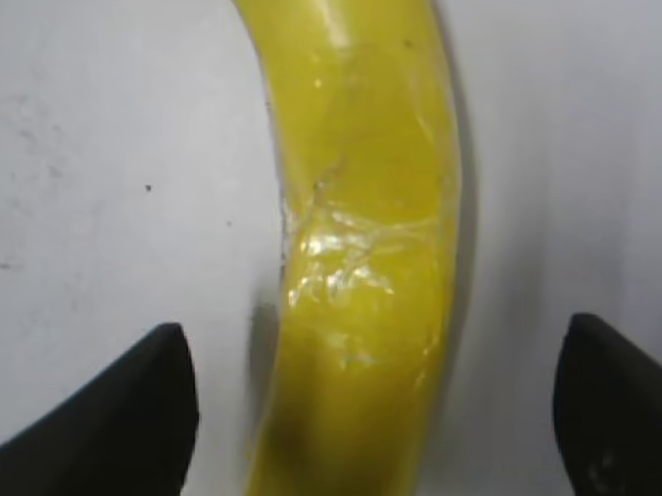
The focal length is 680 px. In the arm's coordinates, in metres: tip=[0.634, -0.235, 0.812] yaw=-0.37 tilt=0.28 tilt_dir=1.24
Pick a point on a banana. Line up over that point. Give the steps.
Banana: pixel (362, 274)
Spot straight below the gripper: (379, 378)
Offset right in the picture: about -0.002 m
Offset up in the picture: about 0.020 m
Picture right, in the arm's axes = (cos(yaw), sin(yaw)) = (cos(-0.37), sin(-0.37)) = (0.932, -0.362)
Picture up, in the arm's axes = (-sin(yaw), cos(yaw)) = (0.362, 0.932)
Move = offset right * picture right + offset up * picture up = -0.002 * (0.932, -0.362) + 0.020 * (0.362, 0.932) = (0.005, 0.019) m
New position = tip + move = (0.634, -0.235) + (0.005, 0.019) = (0.639, -0.216) m
Length of the move = sqrt(0.005^2 + 0.019^2) = 0.01965 m
Lined up before the move (within 0.02 m)? 0.01965 < 0.02, so yes
